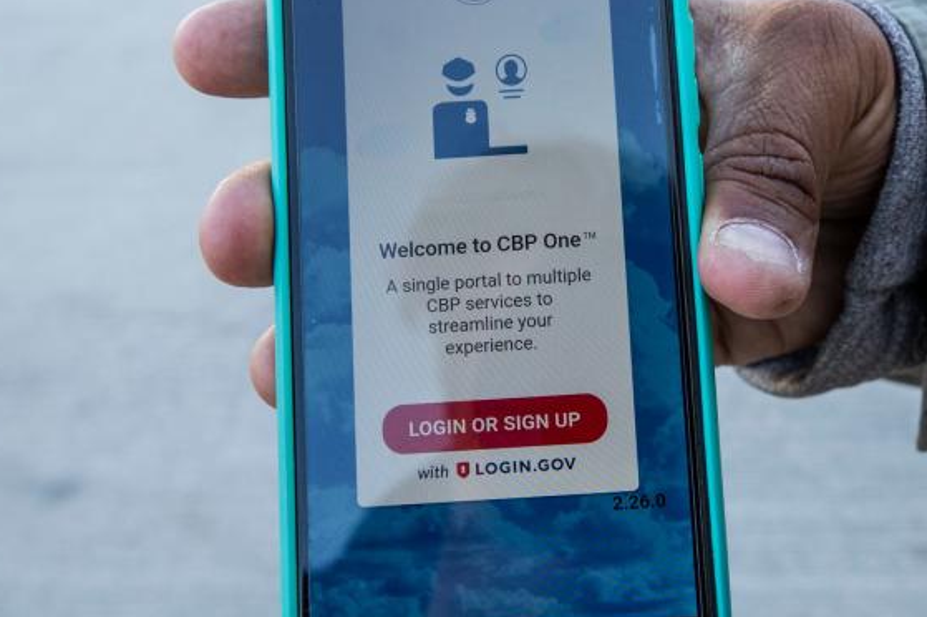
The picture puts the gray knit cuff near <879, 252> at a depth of 37.3 cm.
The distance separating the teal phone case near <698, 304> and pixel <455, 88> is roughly 6.1 cm.
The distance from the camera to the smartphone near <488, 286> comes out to 36.2 cm.
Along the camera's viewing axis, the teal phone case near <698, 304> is 36.0 cm out.
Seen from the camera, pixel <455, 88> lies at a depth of 36.8 cm.
